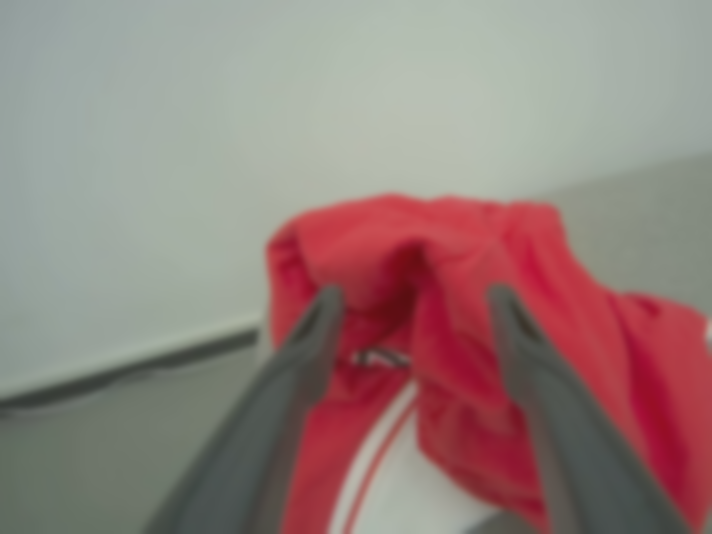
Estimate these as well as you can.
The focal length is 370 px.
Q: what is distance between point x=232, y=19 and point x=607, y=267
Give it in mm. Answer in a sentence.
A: The direct distance between point x=232, y=19 and point x=607, y=267 works out to 391 mm.
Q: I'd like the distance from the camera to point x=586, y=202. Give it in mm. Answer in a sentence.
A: The depth of point x=586, y=202 is 330 mm.
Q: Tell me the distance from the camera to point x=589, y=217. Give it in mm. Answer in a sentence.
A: The depth at point x=589, y=217 is 311 mm.
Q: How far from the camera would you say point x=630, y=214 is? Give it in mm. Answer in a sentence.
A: From the viewpoint of this photo, point x=630, y=214 is 299 mm away.
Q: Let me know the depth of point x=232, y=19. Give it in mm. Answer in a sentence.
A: In this image, the depth of point x=232, y=19 is roughly 344 mm.
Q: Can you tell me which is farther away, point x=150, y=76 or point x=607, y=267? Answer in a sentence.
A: In this photo, of point x=150, y=76 and point x=607, y=267, the more distant one is point x=150, y=76.
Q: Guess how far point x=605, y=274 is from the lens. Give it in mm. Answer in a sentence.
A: The depth at point x=605, y=274 is 252 mm.
